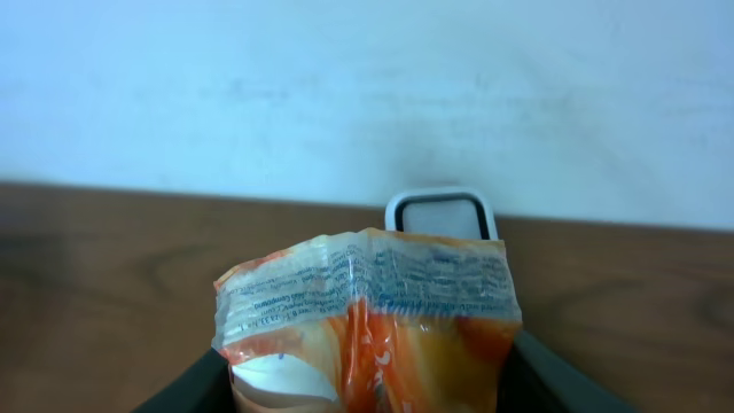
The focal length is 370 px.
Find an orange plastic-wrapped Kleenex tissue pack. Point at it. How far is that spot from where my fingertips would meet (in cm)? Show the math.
Where the fingertips would meet: pixel (362, 341), depth ~ 9.5 cm
Orange plastic-wrapped Kleenex tissue pack: pixel (371, 320), depth ~ 6.7 cm
Forward = object depth - fingertip depth = 6.7 - 9.5 = -2.8 cm
Right of the fingertips ~ 0.2 cm
Down from the fingertips ~ -1.4 cm
Total distance = sqrt(forward**2 + right**2 + down**2) = sqrt((-2.8)**2 + 0.2**2 + (-1.4)**2) = 3.1 cm
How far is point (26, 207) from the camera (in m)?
0.450
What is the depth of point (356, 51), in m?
0.276
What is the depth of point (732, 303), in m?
0.333
